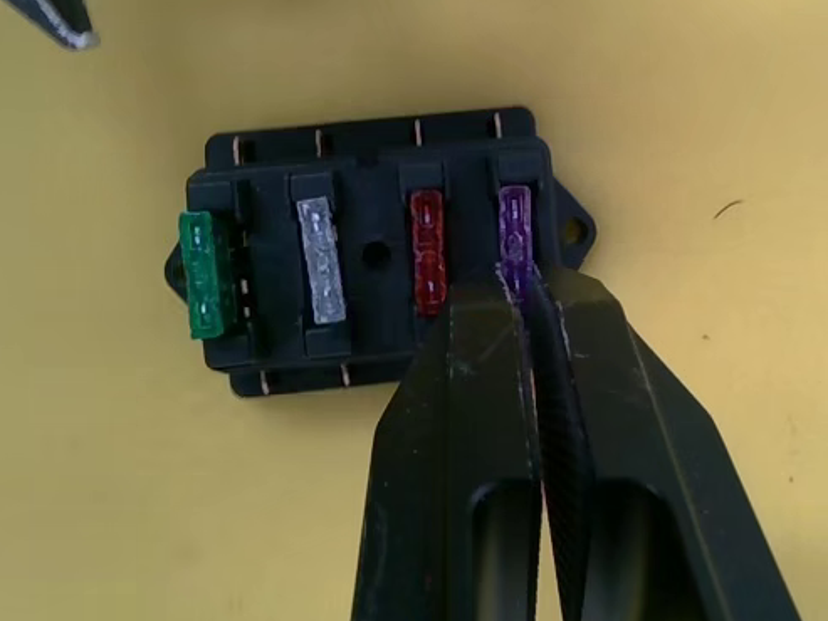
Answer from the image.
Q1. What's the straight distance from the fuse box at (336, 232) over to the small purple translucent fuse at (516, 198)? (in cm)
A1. Around 3.2 cm

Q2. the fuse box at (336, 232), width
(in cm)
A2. Around 4.9 cm

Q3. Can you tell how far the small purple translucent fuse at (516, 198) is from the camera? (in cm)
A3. Around 10.8 cm

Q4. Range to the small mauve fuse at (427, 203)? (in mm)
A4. Around 110 mm

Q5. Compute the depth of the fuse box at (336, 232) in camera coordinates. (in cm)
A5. Around 11.5 cm

